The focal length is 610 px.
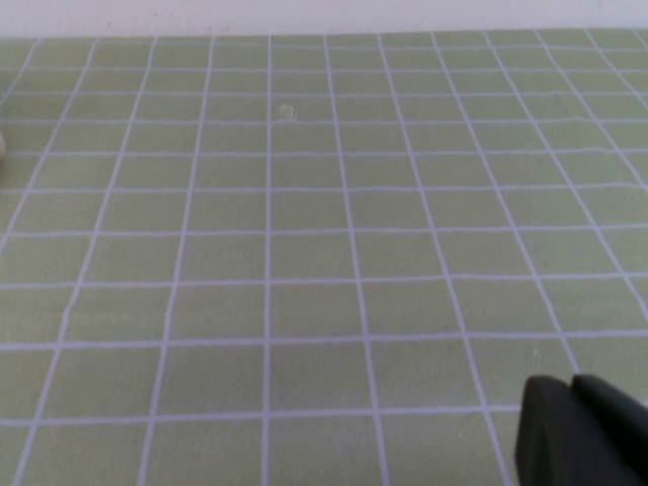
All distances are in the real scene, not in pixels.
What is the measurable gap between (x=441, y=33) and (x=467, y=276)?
0.909ft

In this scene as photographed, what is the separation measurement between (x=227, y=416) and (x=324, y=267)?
94mm

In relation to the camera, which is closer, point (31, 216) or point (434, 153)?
point (31, 216)

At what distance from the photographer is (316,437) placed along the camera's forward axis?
24.4cm

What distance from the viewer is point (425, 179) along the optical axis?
0.367m

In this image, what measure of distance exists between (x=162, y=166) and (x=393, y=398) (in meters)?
0.200

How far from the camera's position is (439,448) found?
0.798 feet

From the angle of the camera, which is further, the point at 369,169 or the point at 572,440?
the point at 369,169

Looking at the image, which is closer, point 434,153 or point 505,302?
point 505,302

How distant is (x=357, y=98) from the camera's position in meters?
0.430

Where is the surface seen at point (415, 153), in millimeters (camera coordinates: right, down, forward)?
(59, -65, 386)

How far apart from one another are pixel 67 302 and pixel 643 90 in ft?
1.363

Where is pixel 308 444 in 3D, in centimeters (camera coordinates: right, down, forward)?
(-0.5, 7.4, 24.2)

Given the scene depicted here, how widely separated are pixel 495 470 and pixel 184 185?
22.4cm

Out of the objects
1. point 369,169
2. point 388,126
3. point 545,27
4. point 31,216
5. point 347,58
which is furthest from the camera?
point 545,27

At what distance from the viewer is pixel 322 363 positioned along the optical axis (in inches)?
10.61

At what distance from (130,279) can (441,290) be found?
0.153 metres

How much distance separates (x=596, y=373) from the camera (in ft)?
0.892

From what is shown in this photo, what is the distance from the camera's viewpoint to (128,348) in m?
0.271

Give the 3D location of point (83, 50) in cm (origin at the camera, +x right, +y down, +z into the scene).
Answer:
(-18.1, -15.6, 47.0)

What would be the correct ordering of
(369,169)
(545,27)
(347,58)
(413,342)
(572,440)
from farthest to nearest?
(545,27), (347,58), (369,169), (413,342), (572,440)

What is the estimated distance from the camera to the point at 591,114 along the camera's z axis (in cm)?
42.6

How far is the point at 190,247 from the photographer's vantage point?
31.8 cm
